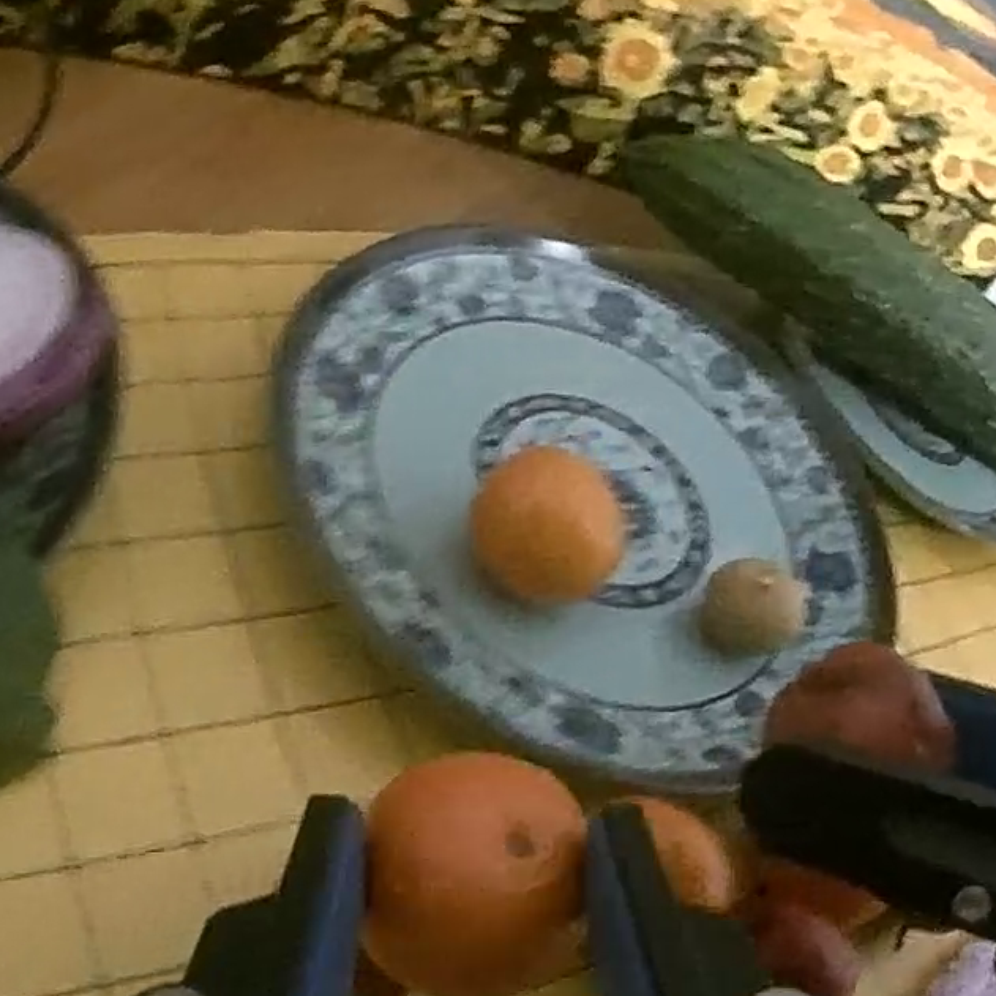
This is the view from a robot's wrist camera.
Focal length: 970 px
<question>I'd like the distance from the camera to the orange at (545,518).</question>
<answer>roughly 20.0 cm</answer>
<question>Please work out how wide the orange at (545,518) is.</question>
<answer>roughly 3.4 cm</answer>
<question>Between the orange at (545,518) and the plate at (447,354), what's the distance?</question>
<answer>roughly 7.6 cm</answer>
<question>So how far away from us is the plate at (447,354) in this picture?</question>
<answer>roughly 25.5 cm</answer>
